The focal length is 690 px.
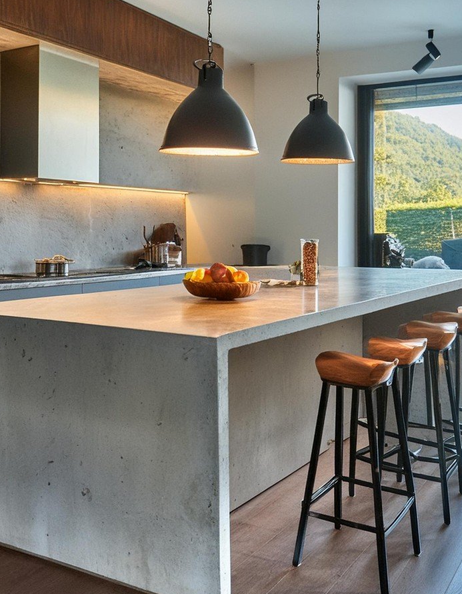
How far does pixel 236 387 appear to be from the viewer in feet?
9.24

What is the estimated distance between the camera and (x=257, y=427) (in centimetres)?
299

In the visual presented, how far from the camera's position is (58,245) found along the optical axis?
533 cm

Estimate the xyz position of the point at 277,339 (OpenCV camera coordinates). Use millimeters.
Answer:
(206, 188, 3107)

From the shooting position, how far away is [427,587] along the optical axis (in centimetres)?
220

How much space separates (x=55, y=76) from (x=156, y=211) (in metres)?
2.15

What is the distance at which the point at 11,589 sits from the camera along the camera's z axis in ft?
7.14

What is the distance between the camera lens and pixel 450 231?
6.90m

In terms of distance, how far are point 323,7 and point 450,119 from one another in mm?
2146

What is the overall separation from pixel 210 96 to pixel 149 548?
1.88 m

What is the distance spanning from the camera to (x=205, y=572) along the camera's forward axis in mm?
1991

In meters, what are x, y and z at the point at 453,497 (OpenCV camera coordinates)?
(0.94, 0.85, 2.96)

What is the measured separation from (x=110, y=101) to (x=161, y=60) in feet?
2.22

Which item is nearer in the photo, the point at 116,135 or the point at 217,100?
the point at 217,100

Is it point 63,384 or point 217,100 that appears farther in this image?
point 217,100

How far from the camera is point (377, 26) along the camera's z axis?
5.70 m

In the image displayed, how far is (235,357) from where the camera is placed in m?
2.79

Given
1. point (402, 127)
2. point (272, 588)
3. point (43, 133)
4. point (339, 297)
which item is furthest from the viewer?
point (402, 127)

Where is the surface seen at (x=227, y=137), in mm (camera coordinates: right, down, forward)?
(-14, -693, 2961)

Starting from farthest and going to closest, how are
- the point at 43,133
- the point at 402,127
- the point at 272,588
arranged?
the point at 402,127 → the point at 43,133 → the point at 272,588

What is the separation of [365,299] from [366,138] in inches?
186

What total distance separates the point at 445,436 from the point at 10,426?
2.44 m

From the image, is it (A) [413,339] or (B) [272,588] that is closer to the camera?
(B) [272,588]
